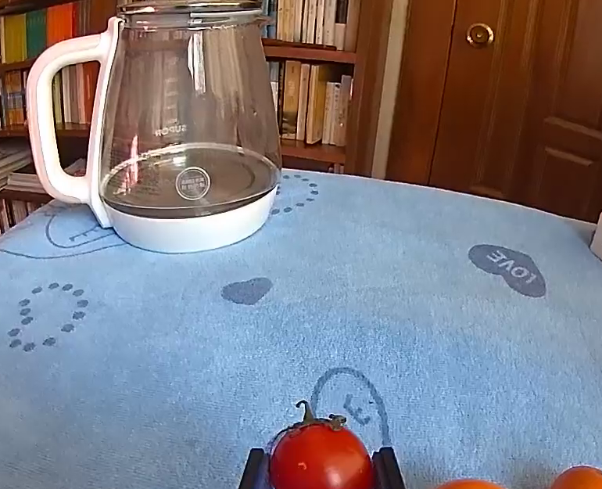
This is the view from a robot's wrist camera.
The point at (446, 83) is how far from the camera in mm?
1256
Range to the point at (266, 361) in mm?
253
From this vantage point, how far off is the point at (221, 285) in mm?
313
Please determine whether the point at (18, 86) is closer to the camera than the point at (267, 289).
no
